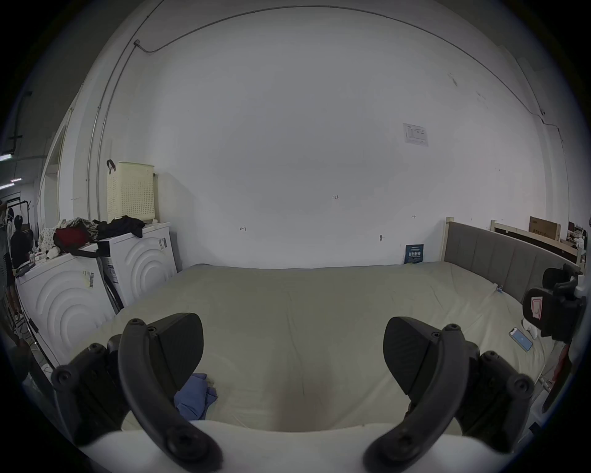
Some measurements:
Let me know whether point (292, 156) is farther from the camera than 600 millimeters. (Y/N) Answer: Y.
How much distance separates the camera from point (290, 232)? (in mm) Answer: 1177 millimeters.
Measure how much further back point (307, 88) is relative to point (271, 363). (in mm) Answer: 543 millimeters.
what is distance of point (340, 238) to the camera
(in mm) Answer: 1164 millimeters.
Tell me the distance from the camera to point (384, 249). (in mm) Answer: 1162 millimeters.
How far do you reckon point (307, 88) is from point (290, 232)? (in mm) Answer: 1061 millimeters.
